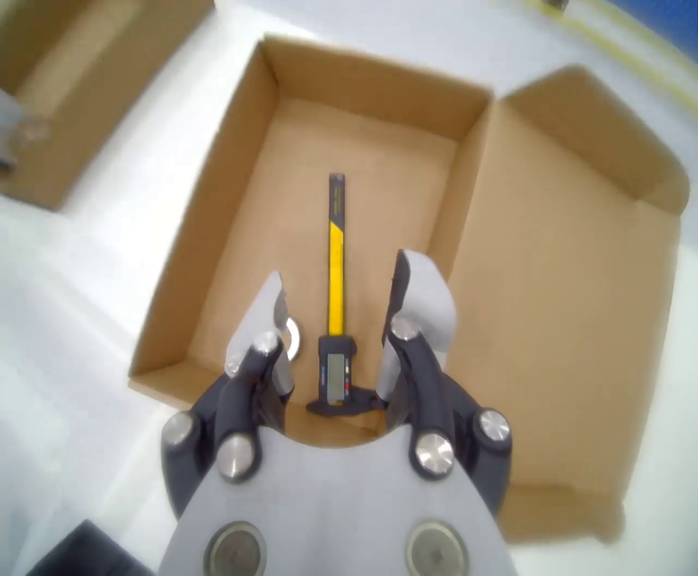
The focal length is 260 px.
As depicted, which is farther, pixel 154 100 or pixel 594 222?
pixel 154 100

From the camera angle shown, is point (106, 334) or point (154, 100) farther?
point (154, 100)

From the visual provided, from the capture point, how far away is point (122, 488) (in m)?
0.251

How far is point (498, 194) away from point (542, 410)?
18.2 centimetres

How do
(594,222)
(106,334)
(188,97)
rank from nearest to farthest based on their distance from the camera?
(594,222) < (106,334) < (188,97)

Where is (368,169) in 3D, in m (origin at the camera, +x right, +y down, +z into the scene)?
(0.030, -0.115, 0.272)

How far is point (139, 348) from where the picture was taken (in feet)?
0.661

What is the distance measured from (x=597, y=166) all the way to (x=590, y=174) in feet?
0.042

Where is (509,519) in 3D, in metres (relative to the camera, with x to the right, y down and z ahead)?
(0.118, 0.165, 0.167)

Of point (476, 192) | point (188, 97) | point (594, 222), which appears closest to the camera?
point (476, 192)

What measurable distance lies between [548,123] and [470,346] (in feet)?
0.654

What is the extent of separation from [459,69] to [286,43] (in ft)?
0.645

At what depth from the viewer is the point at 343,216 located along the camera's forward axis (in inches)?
10.26

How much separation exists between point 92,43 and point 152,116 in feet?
0.531

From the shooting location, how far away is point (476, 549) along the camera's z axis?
0.043 metres

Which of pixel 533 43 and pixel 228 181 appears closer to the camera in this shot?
pixel 228 181

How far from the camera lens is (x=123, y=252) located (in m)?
0.276

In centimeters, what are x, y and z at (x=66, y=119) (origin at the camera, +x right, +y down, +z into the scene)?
(-27.5, -16.3, 24.3)

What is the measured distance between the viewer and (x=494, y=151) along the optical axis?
7.87 inches

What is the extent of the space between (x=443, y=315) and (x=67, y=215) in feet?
1.330

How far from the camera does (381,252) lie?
0.862 ft

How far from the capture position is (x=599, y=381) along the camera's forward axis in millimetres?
223

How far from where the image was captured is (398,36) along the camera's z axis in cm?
29.1
